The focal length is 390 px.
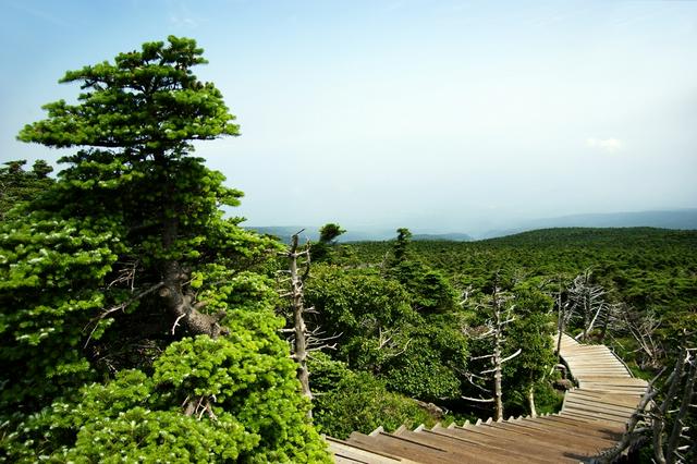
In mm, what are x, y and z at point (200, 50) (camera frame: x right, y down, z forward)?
(-2492, -3062, 6590)

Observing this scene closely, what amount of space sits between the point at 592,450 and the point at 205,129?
11.1 metres

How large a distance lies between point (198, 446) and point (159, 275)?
368 centimetres

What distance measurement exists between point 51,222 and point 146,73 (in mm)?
2705

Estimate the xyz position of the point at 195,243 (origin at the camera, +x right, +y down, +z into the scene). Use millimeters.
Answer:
(-2718, 203, 6934)

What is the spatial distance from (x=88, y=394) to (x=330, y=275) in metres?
10.2

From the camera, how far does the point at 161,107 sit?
638cm

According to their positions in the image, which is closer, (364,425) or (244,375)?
(244,375)

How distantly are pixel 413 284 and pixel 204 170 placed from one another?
16374 millimetres

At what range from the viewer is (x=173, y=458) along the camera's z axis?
4750 mm

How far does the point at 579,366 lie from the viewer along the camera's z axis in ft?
63.0

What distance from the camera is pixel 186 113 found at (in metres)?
6.55

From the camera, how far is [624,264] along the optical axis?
114 feet

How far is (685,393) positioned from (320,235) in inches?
487

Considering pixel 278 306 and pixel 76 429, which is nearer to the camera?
pixel 76 429

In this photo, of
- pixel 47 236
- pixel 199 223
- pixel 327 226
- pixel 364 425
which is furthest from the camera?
pixel 327 226

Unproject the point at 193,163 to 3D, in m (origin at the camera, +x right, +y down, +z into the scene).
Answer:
(-2.70, -1.18, 6.79)

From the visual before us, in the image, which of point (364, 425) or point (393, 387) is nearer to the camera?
point (364, 425)

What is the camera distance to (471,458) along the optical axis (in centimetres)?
792

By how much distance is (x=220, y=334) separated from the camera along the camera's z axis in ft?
24.1

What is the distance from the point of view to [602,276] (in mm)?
31266

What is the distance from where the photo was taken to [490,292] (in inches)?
1165

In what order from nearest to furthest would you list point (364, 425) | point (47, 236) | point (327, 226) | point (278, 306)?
point (47, 236) → point (364, 425) → point (278, 306) → point (327, 226)
